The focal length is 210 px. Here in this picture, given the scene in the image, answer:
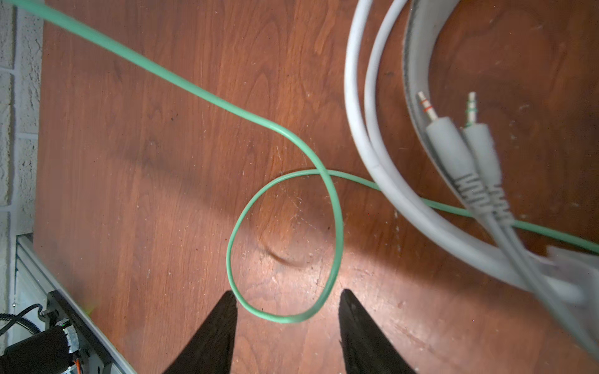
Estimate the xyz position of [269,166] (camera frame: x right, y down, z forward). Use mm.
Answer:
(-14, -12, 168)

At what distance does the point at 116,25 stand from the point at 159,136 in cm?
16.4

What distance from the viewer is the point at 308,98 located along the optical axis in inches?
5.97

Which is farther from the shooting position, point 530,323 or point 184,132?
point 184,132

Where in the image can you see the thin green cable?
[285, 318]

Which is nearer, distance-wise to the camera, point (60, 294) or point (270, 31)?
point (270, 31)

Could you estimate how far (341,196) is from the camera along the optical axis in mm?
142

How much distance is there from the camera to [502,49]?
104 millimetres

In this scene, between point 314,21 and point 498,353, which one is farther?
point 314,21

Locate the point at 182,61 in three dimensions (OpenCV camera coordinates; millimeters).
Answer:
(-105, -114, 212)

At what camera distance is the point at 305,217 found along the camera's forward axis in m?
0.155

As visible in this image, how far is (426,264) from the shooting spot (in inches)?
4.76

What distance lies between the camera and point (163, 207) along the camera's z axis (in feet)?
0.758

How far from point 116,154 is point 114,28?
0.151 m

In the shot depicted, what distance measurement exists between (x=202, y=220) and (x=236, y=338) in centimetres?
10.4

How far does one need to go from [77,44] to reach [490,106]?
0.503m

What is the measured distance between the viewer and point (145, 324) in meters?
0.253

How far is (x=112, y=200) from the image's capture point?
0.281 meters
